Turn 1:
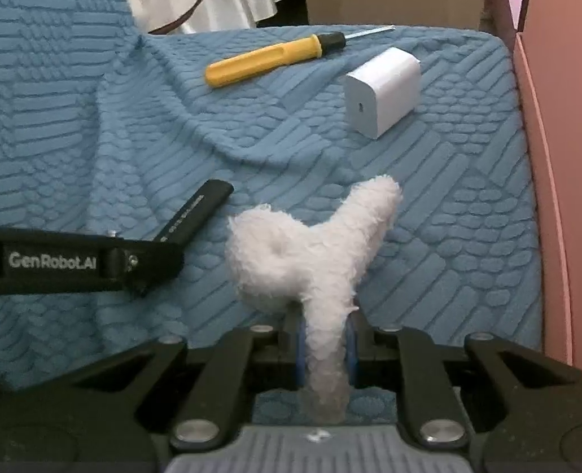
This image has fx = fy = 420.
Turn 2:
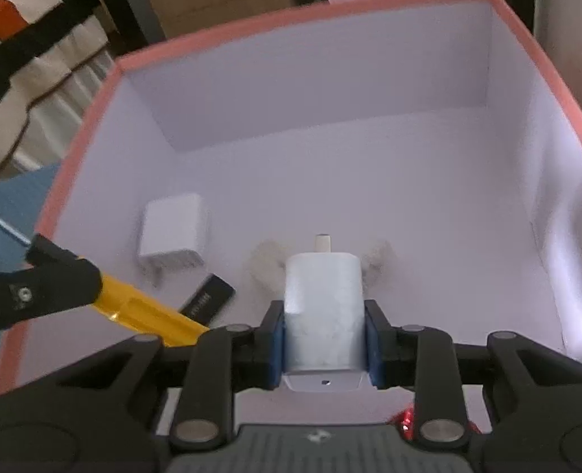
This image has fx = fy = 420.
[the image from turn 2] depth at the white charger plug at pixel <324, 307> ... 12.4 cm
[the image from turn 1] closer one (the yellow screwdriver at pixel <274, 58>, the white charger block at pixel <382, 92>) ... the white charger block
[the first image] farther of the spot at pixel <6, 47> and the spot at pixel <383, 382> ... the spot at pixel <6, 47>
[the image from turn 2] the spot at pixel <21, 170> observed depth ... 62.7 cm
